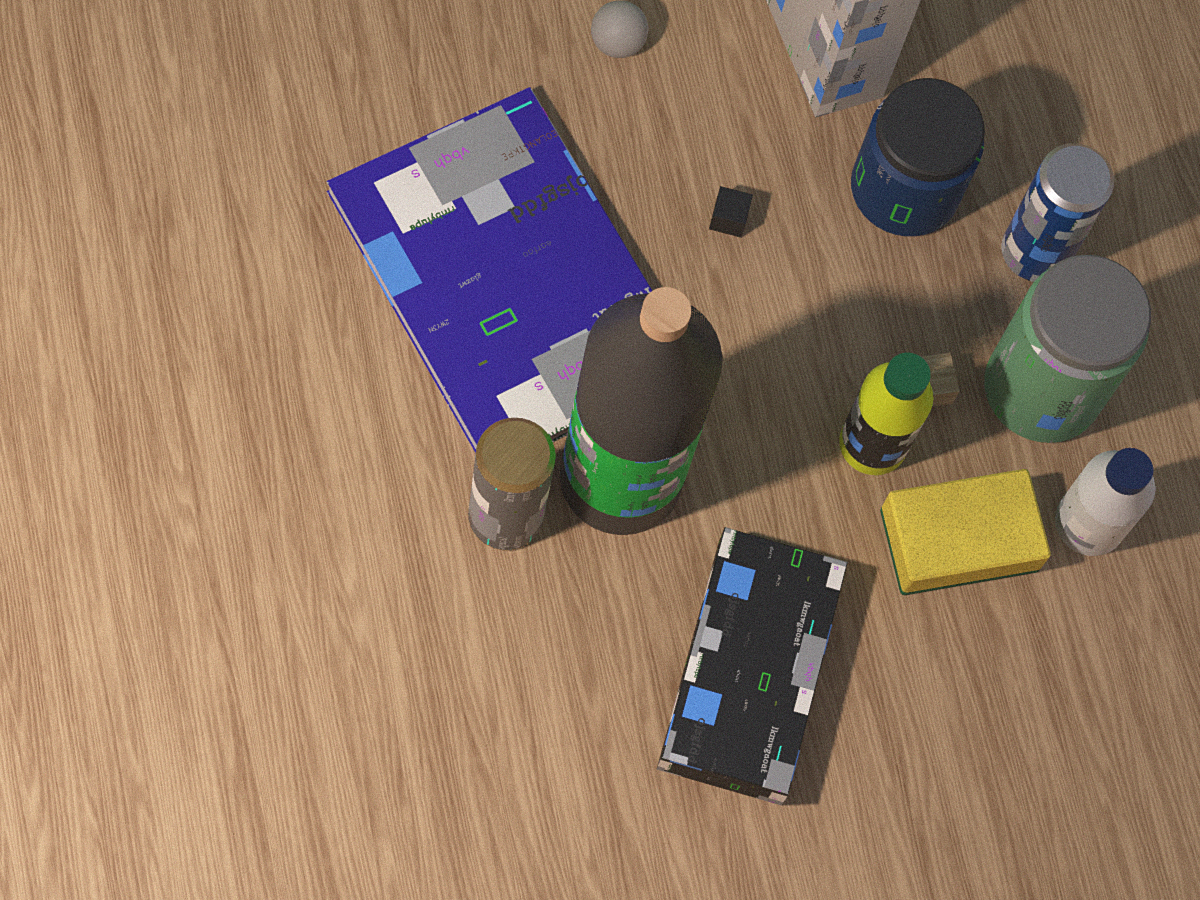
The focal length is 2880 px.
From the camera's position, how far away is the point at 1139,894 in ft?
6.493

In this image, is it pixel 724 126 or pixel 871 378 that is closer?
pixel 871 378

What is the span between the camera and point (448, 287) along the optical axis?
2.068 meters

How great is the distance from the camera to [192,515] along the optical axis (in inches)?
79.30

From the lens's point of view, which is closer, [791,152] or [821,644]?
[821,644]

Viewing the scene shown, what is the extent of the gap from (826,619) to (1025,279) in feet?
1.047

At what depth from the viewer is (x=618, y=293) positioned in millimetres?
2078

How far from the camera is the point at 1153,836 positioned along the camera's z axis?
199.4 cm

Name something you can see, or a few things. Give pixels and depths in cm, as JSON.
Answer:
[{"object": "can", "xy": [511, 483], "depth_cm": 190.0}, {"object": "bottle", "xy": [1106, 501], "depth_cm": 197.6}]

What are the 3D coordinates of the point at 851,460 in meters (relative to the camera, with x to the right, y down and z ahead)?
(0.180, 0.008, 2.060)

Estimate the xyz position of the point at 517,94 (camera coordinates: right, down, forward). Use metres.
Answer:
(-0.061, -0.262, 2.125)

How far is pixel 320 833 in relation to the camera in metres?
1.946

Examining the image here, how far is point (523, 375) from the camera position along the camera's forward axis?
205.0 centimetres

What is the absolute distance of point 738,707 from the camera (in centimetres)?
196.3

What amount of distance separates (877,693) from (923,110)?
41.5cm

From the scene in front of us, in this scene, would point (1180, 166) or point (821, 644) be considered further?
point (1180, 166)

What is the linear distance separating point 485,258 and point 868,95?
1.051ft

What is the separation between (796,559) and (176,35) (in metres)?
0.608
